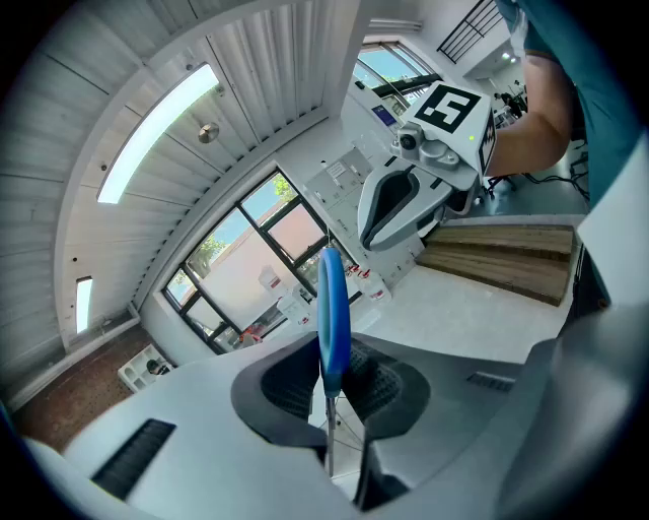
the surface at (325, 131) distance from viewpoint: 259 centimetres.
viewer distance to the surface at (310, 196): 235 centimetres.
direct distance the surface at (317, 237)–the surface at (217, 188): 221 centimetres.
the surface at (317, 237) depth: 324 centimetres.
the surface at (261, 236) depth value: 301 centimetres.
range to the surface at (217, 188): 236 centimetres.
